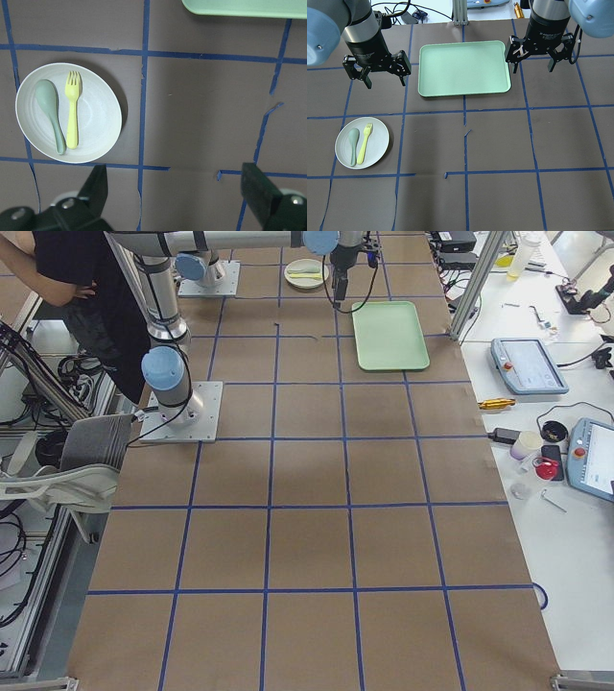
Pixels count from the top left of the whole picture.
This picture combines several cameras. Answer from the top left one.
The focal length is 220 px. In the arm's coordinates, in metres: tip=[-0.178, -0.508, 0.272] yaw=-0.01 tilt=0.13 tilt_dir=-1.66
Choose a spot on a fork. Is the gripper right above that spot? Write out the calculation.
Fork: pixel (73, 116)
Going straight down, the gripper lands at: (168, 86)
Gap right in the picture ≈ -0.184 m
Gap up in the picture ≈ -0.054 m
Picture right, in the arm's axes = (cos(yaw), sin(yaw)) = (cos(-0.01), sin(-0.01)) = (1.000, -0.010)
Picture up, in the arm's axes = (-sin(yaw), cos(yaw)) = (0.010, 1.000)
Move = gap right · picture right + gap up · picture up = -0.184 · (1.000, -0.010) + (-0.054) · (0.010, 1.000) = (-0.185, -0.052) m
Goal = tip + move = (-0.178, -0.508) + (-0.185, -0.052) = (-0.363, -0.560) m
Distance to move = √((-0.185)² + (-0.052)²) = 0.192 m
Lined up (within 0.02 m)? 0.192 ≥ 0.02, so no
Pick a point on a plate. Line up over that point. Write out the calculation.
Plate: pixel (97, 120)
Going straight down, the gripper lands at: (168, 86)
Gap right in the picture ≈ -0.139 m
Gap up in the picture ≈ -0.067 m
Picture right, in the arm's axes = (cos(yaw), sin(yaw)) = (cos(-0.01), sin(-0.01)) = (1.000, -0.010)
Picture up, in the arm's axes = (-sin(yaw), cos(yaw)) = (0.010, 1.000)
Move = gap right · picture right + gap up · picture up = -0.139 · (1.000, -0.010) + (-0.067) · (0.010, 1.000) = (-0.140, -0.066) m
Goal = tip + move = (-0.178, -0.508) + (-0.140, -0.066) = (-0.318, -0.574) m
Distance to move = √((-0.140)² + (-0.066)²) = 0.155 m
Lined up already (within 0.02 m)? 0.155 ≥ 0.02, so no
